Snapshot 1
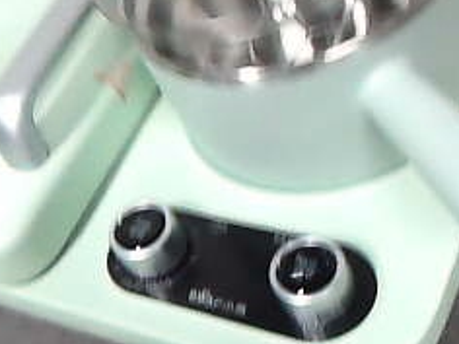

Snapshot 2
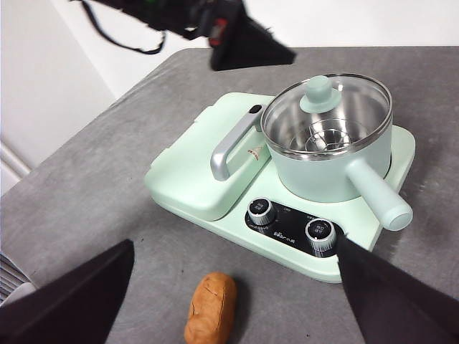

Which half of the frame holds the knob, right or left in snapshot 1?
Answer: left
